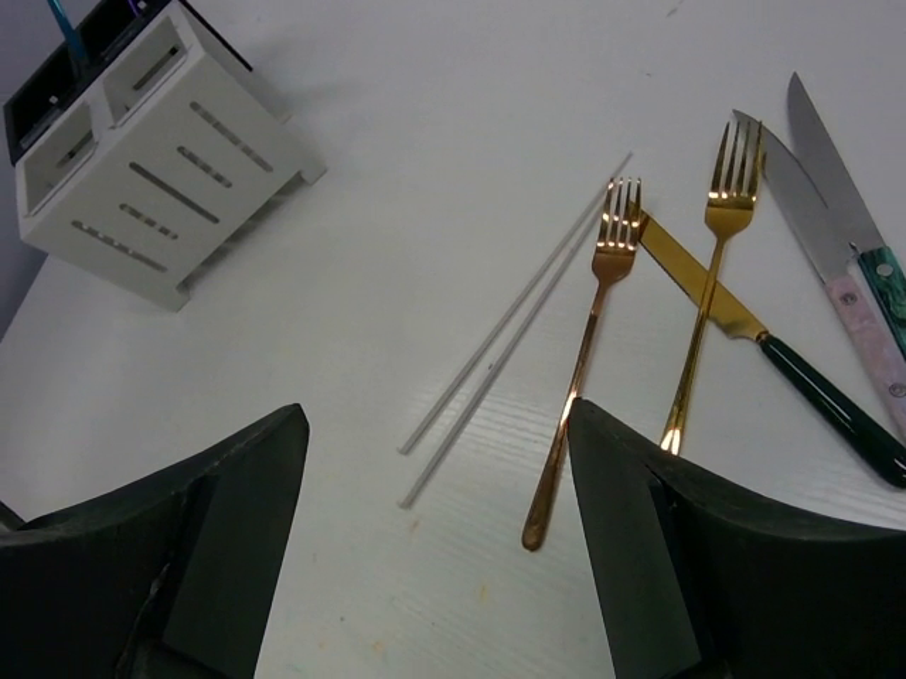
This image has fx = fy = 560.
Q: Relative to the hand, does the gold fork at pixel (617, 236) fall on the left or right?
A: Right.
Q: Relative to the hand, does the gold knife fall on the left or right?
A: Right.
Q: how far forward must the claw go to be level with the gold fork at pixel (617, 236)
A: 6.9 inches.
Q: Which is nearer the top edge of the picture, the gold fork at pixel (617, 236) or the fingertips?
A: The gold fork at pixel (617, 236).
